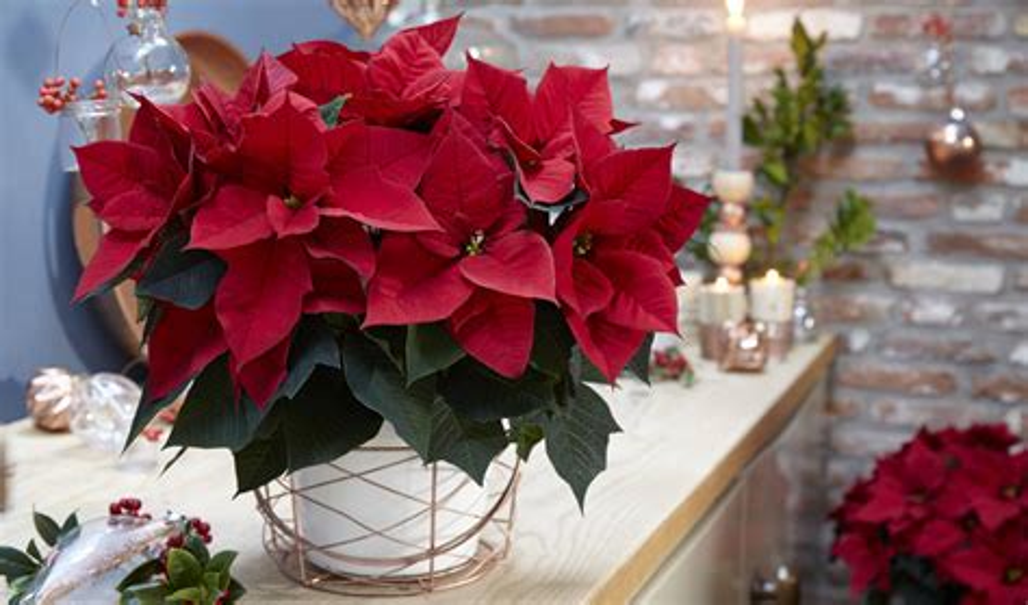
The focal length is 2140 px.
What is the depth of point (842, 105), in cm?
262.3
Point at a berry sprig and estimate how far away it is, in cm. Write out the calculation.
Location: (66, 92)
Endpoints: (37, 98), (105, 87)
Size in the image = sqrt((105 - 37)^2 + (98 - 87)^2) = 69 px
Actual size: about 5.8 cm
Distance = focal length * actual size / size in the image = 2140 * 5.8 / 69 = 179.9 cm
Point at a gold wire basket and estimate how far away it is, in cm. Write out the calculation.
Location: (389, 523)
Endpoints: (265, 528), (512, 519)
Size in the image = sqrt((512 - 265)^2 + (528 - 519)^2) = 247 px
Actual size: about 17.5 cm
Distance = focal length * actual size / size in the image = 2140 * 17.5 / 247 = 151.6 cm
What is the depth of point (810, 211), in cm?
269.5
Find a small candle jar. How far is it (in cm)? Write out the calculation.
Location: (773, 311)
Endpoints: (768, 272), (779, 358)
Size in the image = sqrt((779 - 768)^2 + (358 - 272)^2) = 87 px
Actual size: about 10.0 cm
Distance = focal length * actual size / size in the image = 2140 * 10.0 / 87 = 246.0 cm
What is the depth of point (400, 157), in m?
1.407
